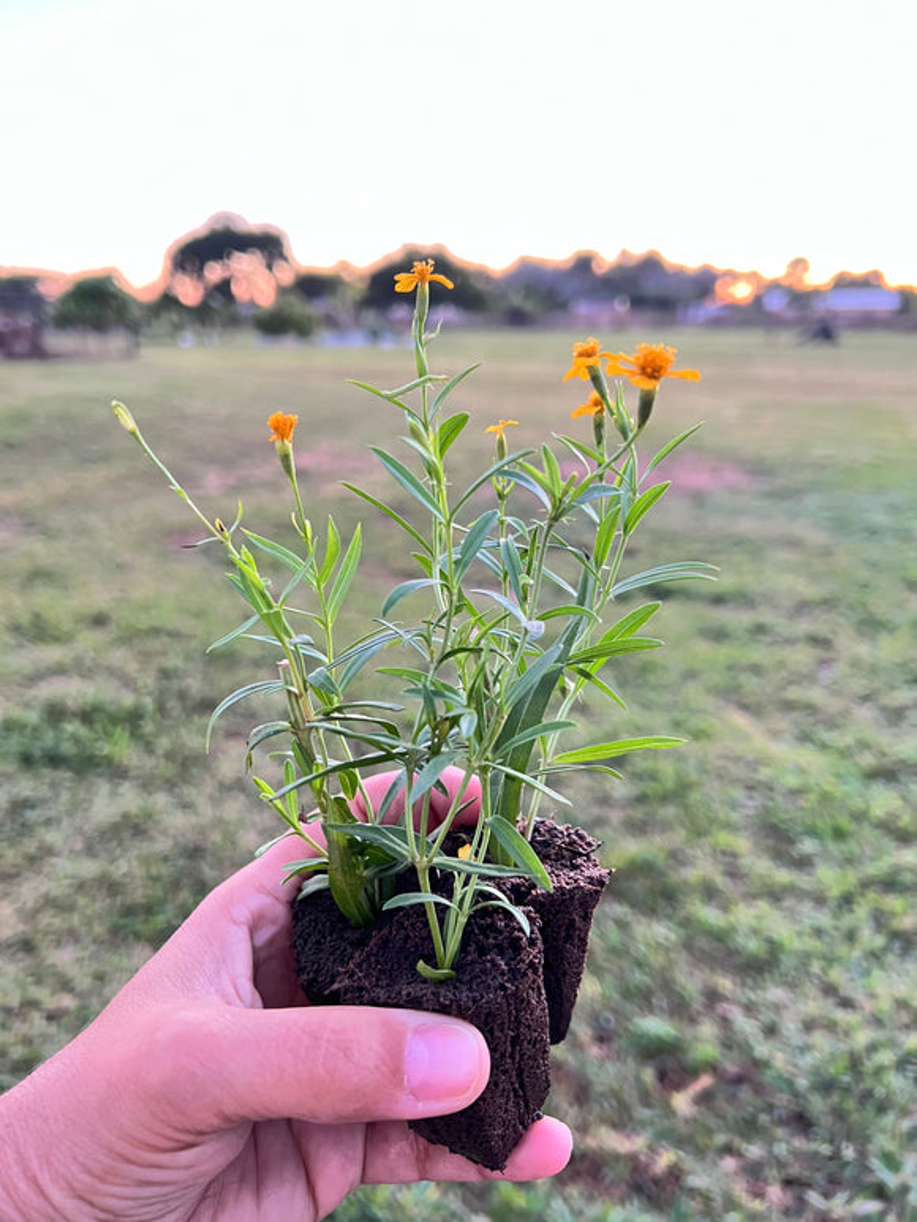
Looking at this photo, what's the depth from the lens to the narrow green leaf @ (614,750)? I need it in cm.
Around 23.7 cm.
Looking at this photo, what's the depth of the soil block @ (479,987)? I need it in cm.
Around 22.7 cm.
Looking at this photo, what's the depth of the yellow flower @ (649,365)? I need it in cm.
Around 19.9 cm.
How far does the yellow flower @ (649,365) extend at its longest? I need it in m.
0.016 m.
